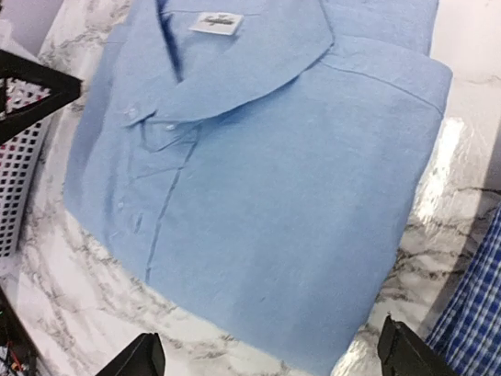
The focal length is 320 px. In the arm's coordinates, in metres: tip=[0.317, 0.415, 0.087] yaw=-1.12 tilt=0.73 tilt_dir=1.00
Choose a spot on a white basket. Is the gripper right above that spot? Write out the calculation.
White basket: at (5, 170)
Going straight down, the gripper lands at: (307, 318)
Error right in the picture: about -0.338 m
Error up in the picture: about 0.105 m
Picture right, in the arm's axes = (cos(yaw), sin(yaw)) = (cos(-1.12), sin(-1.12)) = (0.436, -0.900)
Picture up, in the arm's axes = (-sin(yaw), cos(yaw)) = (0.900, 0.436)
Move = error right * picture right + error up * picture up = -0.338 * (0.436, -0.900) + 0.105 * (0.900, 0.436) = (-0.053, 0.350) m
New position = tip + move = (0.317, 0.415) + (-0.053, 0.350) = (0.264, 0.765) m
Distance to move = sqrt((-0.053)^2 + 0.350^2) = 0.354 m
Lined up (within 0.02 m)? 0.354 >= 0.02, so no
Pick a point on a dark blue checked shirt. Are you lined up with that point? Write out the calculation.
Dark blue checked shirt: at (499, 331)
Going straight down, the gripper lands at: (307, 318)
Error right in the picture: about 0.080 m
Error up in the picture: about -0.002 m
Picture right, in the arm's axes = (cos(yaw), sin(yaw)) = (cos(-1.12), sin(-1.12)) = (0.436, -0.900)
Picture up, in the arm's axes = (-sin(yaw), cos(yaw)) = (0.900, 0.436)
Move = error right * picture right + error up * picture up = 0.080 * (0.436, -0.900) + (-0.002) * (0.900, 0.436) = (0.033, -0.073) m
New position = tip + move = (0.317, 0.415) + (0.033, -0.073) = (0.350, 0.342) m
Distance to move = sqrt(0.033^2 + (-0.073)^2) = 0.080 m
Lined up (within 0.02 m)? 0.080 >= 0.02, so no
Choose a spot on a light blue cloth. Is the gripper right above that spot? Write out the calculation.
Light blue cloth: at (247, 165)
Going straight down, the gripper lands at: (307, 318)
Error right in the picture: about -0.031 m
Error up in the picture: about 0.074 m
Picture right, in the arm's axes = (cos(yaw), sin(yaw)) = (cos(-1.12), sin(-1.12)) = (0.436, -0.900)
Picture up, in the arm's axes = (-sin(yaw), cos(yaw)) = (0.900, 0.436)
Move = error right * picture right + error up * picture up = -0.031 * (0.436, -0.900) + 0.074 * (0.900, 0.436) = (0.053, 0.060) m
New position = tip + move = (0.317, 0.415) + (0.053, 0.060) = (0.370, 0.475) m
Distance to move = sqrt(0.053^2 + 0.060^2) = 0.080 m
Lined up (within 0.02 m)? 0.080 >= 0.02, so no
